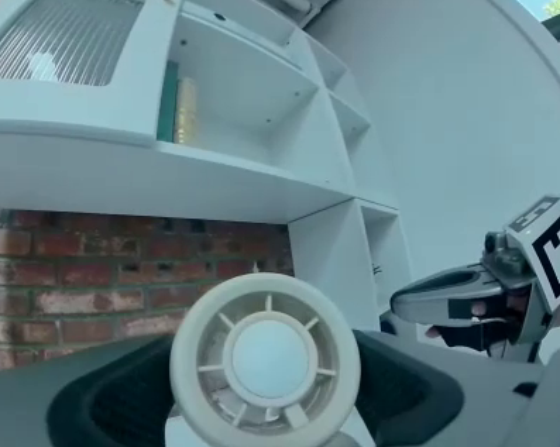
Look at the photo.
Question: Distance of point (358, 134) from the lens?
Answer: 78.9 centimetres

